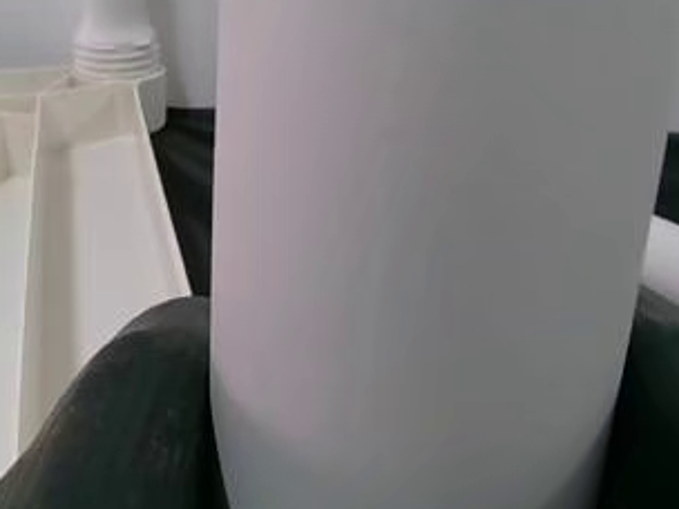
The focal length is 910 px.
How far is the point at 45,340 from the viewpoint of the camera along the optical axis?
0.931ft

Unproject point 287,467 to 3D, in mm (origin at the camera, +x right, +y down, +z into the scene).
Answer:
(-4, 15, 65)

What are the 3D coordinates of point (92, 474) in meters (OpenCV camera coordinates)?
(-0.017, 0.015, 0.060)

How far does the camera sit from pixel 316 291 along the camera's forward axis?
0.199ft

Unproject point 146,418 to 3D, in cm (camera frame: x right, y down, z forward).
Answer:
(-1.4, 1.2, 6.5)

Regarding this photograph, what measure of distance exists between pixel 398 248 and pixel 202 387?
0.02m

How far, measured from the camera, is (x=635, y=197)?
6.3cm

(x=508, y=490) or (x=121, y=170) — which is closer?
(x=508, y=490)

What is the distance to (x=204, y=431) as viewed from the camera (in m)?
0.07

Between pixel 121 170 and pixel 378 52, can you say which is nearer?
pixel 378 52

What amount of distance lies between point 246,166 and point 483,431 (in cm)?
2.5

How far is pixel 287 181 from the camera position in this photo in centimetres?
6.0

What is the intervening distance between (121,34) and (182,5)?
0.137ft

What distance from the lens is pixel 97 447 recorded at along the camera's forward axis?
62 mm

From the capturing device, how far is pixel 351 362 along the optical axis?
0.200 feet

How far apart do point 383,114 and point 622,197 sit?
0.059 feet

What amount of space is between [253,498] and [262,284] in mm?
17

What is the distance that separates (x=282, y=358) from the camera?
6.3cm

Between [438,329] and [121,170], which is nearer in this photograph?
[438,329]

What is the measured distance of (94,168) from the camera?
0.42 m
